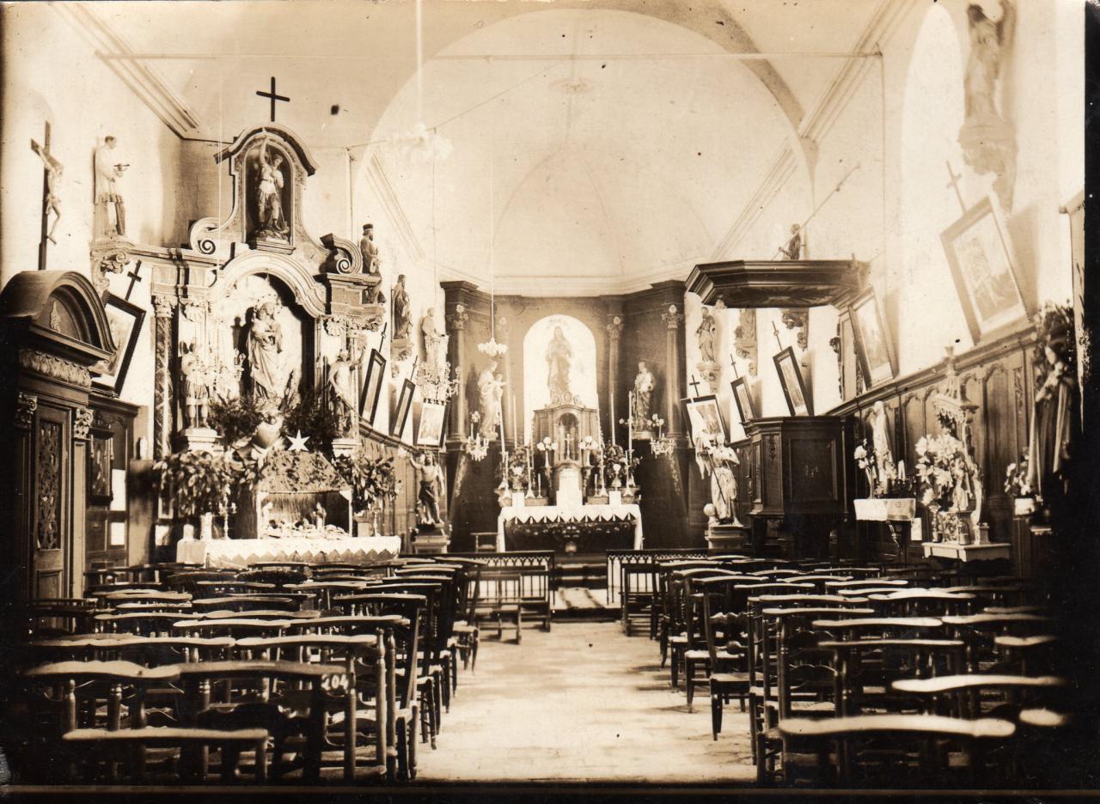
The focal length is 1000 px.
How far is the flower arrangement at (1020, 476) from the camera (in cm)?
773.0
